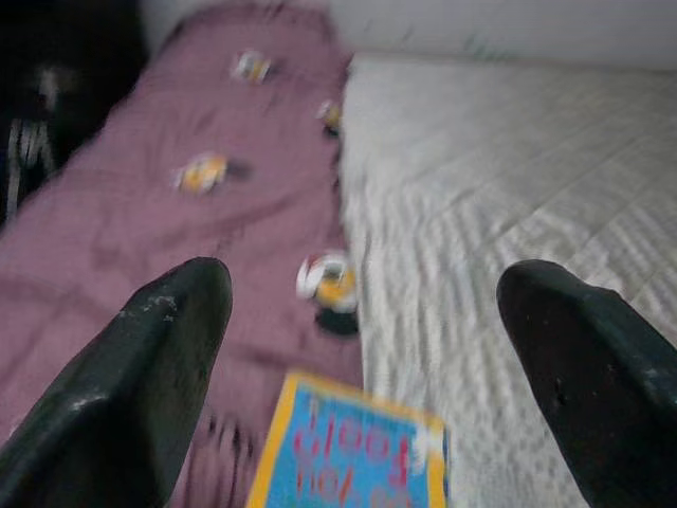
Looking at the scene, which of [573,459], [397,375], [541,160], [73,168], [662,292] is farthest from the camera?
[541,160]

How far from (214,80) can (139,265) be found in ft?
2.017

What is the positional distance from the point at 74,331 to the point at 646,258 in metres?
0.765

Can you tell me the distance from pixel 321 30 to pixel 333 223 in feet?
2.573

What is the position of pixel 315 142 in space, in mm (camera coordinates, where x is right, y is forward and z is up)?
(-49, 811, 212)

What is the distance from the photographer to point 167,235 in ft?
1.940

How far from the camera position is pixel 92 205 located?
0.648 metres

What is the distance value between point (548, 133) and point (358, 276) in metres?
0.641

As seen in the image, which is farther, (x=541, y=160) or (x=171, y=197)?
(x=541, y=160)

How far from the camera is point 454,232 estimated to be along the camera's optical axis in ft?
2.182

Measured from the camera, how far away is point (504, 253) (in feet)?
2.072

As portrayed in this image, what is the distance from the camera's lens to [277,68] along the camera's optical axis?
1.077 metres

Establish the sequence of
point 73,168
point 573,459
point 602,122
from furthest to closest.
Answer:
point 602,122
point 73,168
point 573,459

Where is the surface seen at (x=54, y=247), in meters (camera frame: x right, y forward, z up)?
(-0.380, 0.569, 0.011)

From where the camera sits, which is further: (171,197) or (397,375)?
(171,197)

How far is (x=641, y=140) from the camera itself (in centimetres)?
94.8

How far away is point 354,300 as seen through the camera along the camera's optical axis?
0.539 m

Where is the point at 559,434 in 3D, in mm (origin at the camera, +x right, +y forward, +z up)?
(39, 78, -33)

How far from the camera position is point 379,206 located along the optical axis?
27.97 inches

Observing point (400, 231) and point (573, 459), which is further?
point (400, 231)

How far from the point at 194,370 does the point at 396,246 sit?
56.7cm

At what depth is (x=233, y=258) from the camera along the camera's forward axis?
564 millimetres

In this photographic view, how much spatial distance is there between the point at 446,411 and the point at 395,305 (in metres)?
0.149
